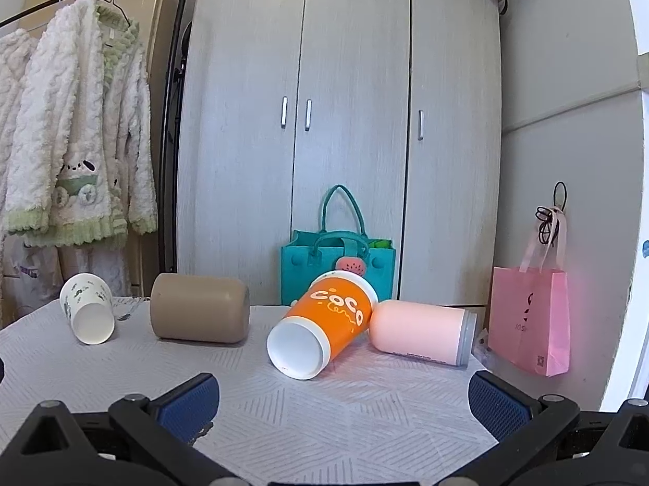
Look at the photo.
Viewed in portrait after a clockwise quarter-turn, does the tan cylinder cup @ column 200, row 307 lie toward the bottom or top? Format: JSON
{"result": "top"}
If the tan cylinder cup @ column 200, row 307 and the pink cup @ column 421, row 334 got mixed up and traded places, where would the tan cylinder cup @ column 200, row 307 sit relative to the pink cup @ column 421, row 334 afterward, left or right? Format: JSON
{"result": "right"}
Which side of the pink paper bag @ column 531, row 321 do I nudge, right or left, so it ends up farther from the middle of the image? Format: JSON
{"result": "left"}
